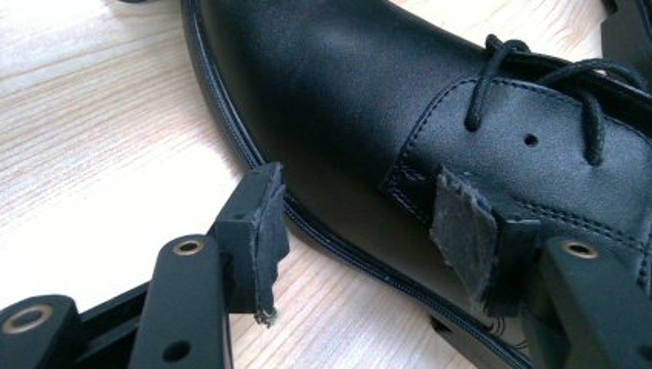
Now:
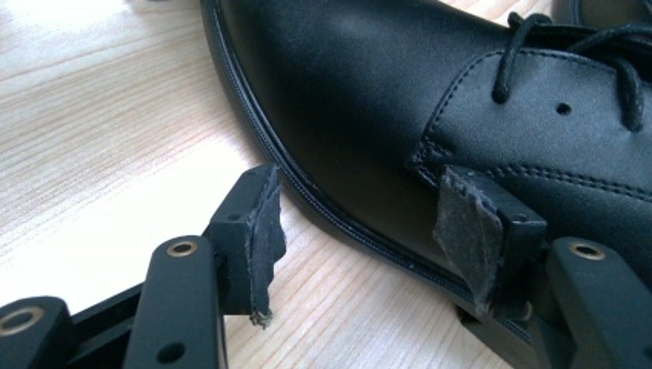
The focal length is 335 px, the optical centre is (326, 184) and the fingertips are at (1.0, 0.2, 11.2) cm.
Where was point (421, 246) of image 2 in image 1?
[395, 260]
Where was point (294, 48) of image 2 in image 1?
[274, 64]
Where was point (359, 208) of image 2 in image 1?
[336, 223]
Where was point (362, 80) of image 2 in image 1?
[340, 100]
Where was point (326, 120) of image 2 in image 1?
[305, 137]
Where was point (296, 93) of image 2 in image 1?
[275, 108]
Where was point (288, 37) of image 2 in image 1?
[268, 53]
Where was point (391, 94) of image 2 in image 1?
[368, 116]
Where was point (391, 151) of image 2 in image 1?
[366, 172]
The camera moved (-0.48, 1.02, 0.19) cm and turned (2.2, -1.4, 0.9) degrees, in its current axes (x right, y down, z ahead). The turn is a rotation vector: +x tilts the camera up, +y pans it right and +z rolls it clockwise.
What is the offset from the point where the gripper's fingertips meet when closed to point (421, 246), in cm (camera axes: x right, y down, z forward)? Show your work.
Match in image 1: (395, 260)
Lens distortion: small
Without the rotation = (395, 260) rotated by (-2.2, 1.4, -0.9) degrees = (406, 273)
Disparity in y = 273 − 246 = 27 px
Pixels from centre = 273 − 184 = 89 px
Depth = (focal length × move down − pixels from centre × move ahead) ÷ disparity = (335 × 1.02 − 89 × 0.19) ÷ 27 = (341.7 − 16.91) ÷ 27 = 324.79 ÷ 27 = 12.0 cm
Right of the camera = (x − centre x) × depth ÷ focal length = (421 − 326) × 12.0 ÷ 335 = 3.4 cm
Down from the camera = (y − centre y) × depth ÷ focal length = (246 − 184) × 12.0 ÷ 335 = 2.2 cm
From the fingertips = (right, down, depth) − fingertips = (3.4, 2.2, 12.0) − (1.0, 0.2, 11.2) = (2.4, 2.0, 0.8) cm
Between the fingers? no
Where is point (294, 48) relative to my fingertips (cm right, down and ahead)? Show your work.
Match in image 1: (274, 64)
Lens distortion: small
Without the rotation = (274, 64) rotated by (-2.2, 1.4, -0.9) degrees = (281, 79)
Disparity in y = 79 − 48 = 31 px
Pixels from centre = 79 − 184 = -105 px
Depth = (focal length × move down − pixels from centre × move ahead) ÷ disparity = (335 × 1.02 − (-105) × 0.19) ÷ 31 = (341.7 − (-19.95)) ÷ 31 = 361.65 ÷ 31 = 11.7 cm
Right of the camera = (x − centre x) × depth ÷ focal length = (294 − 326) × 11.7 ÷ 335 = -1.1 cm
Down from the camera = (y − centre y) × depth ÷ focal length = (48 − 184) × 11.7 ÷ 335 = -4.7 cm
From the fingertips = (right, down, depth) − fingertips = (-1.1, -4.7, 11.7) − (1.0, 0.2, 11.2) = (-2.1, -4.9, 0.5) cm
Between the fingers? no
